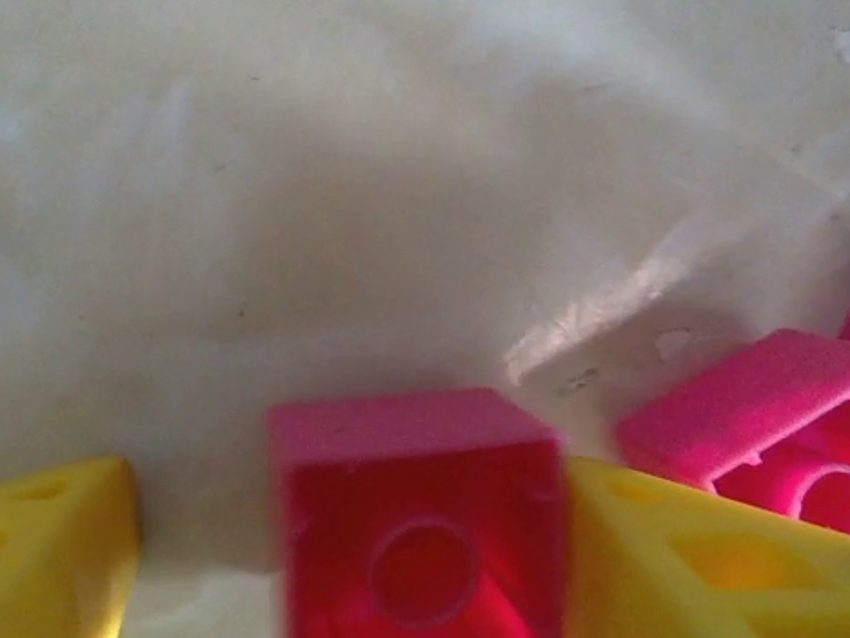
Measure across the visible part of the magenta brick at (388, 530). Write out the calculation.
Actual size ~ 3.3 cm
Edges: (283, 536), (565, 521)
Apparent size = sqrt((565 - 283)**2 + (536 - 521)**2) = 282 px
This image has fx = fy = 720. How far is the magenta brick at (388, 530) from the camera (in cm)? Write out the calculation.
Depth = focal length * actual size / apparent size = 720 * 3.3 / 282 = 8.4 cm
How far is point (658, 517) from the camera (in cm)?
7.3
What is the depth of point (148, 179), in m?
0.09
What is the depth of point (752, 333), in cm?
11.0
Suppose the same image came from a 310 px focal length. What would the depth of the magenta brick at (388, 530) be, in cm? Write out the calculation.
Depth = focal length * actual size / apparent size = 310 * 3.3 / 282 = 3.6 cm
